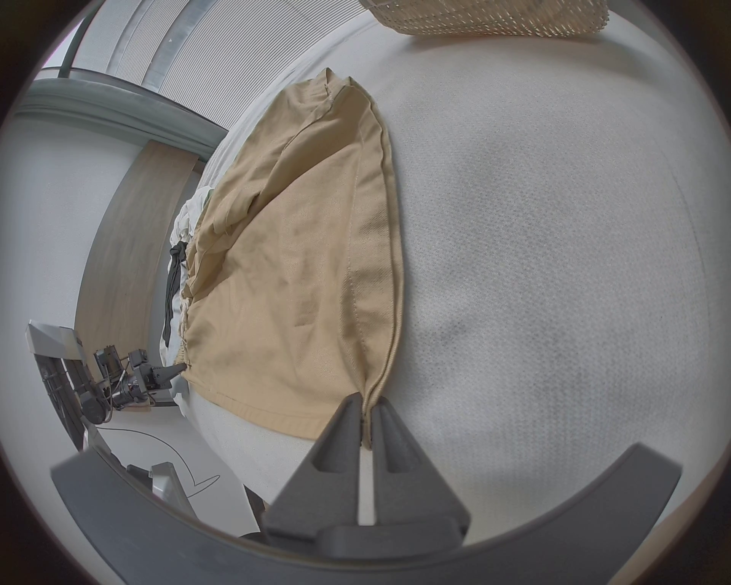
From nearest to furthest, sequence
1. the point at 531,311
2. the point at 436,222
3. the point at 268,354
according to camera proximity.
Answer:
the point at 531,311 < the point at 436,222 < the point at 268,354

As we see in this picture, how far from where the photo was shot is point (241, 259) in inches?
7.15

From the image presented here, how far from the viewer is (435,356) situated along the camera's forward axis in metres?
0.08

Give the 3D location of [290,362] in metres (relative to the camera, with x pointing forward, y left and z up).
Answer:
(0.120, 0.048, -0.045)

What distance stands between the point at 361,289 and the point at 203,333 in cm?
28.4

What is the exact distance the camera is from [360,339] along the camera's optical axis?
8.7 centimetres

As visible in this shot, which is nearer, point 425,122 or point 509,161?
point 509,161

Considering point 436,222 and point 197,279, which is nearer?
point 436,222

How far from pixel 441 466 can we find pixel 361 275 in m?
0.09

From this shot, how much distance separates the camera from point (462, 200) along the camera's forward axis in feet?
0.25

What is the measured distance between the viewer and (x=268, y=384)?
0.14 m

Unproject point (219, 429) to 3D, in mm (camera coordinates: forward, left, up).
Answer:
(205, 206, -192)

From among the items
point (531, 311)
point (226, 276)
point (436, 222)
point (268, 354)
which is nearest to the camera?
point (531, 311)

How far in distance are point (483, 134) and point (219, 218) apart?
0.23 metres

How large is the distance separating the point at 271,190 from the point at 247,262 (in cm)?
7.3

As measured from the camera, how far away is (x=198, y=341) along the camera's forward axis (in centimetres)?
24.9

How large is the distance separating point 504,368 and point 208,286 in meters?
0.36

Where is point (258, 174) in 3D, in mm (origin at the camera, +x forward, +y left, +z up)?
(154, 100, 112)

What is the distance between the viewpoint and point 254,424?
0.483 feet

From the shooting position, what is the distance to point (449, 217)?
0.261ft

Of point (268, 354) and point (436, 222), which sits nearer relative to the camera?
point (436, 222)

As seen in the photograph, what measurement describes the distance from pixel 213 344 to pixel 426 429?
25.4cm

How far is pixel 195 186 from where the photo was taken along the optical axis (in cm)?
94.5
